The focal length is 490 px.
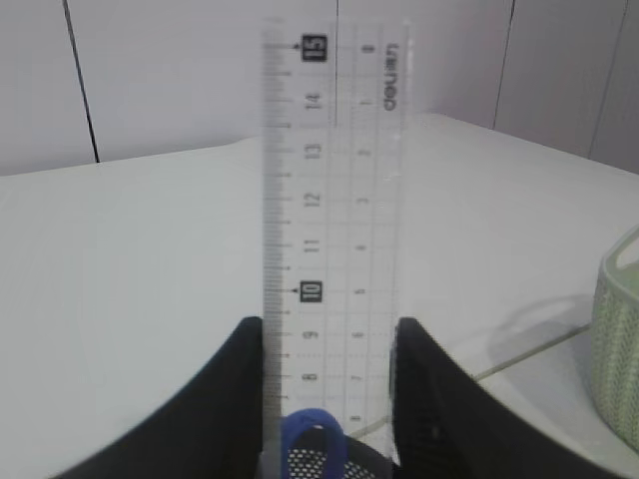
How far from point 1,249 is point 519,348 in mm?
457

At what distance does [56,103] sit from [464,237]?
21.81 inches

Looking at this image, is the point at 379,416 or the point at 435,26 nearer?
the point at 379,416

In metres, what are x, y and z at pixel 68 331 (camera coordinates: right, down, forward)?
(-0.181, 0.079, 0.357)

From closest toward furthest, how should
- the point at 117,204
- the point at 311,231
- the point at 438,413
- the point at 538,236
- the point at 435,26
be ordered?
1. the point at 438,413
2. the point at 311,231
3. the point at 538,236
4. the point at 117,204
5. the point at 435,26

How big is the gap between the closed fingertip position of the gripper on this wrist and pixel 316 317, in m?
0.010

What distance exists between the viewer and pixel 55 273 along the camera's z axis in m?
0.427

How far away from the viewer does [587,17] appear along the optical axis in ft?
3.517

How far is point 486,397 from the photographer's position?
0.083m

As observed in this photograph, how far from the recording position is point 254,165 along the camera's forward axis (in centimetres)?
68.2

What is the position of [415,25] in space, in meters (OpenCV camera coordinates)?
(0.170, -0.350, 0.878)

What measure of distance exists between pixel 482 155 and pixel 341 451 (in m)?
0.667

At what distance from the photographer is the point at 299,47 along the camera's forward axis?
0.107 meters

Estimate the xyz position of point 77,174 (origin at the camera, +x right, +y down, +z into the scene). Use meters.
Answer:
(-0.317, -0.063, 0.646)

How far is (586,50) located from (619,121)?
0.202 meters

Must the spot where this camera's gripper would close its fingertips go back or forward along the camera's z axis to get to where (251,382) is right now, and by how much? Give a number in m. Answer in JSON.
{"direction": "back", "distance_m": 0.022}

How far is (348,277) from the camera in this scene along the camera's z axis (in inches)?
4.55

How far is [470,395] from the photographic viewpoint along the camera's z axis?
0.083 m

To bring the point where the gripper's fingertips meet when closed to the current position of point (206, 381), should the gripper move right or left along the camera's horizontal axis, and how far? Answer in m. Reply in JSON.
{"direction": "left", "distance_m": 0.023}

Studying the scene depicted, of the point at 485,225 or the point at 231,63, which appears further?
the point at 231,63

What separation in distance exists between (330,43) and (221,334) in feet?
0.934

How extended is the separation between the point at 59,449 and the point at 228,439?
0.791ft

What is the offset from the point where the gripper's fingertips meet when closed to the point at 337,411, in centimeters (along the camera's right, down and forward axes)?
(0.2, 1.5, 0.2)

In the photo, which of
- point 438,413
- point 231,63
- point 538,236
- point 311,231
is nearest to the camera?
point 438,413

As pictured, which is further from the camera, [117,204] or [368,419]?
[117,204]

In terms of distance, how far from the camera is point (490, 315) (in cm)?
37.8

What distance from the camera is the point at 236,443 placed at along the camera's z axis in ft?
0.285
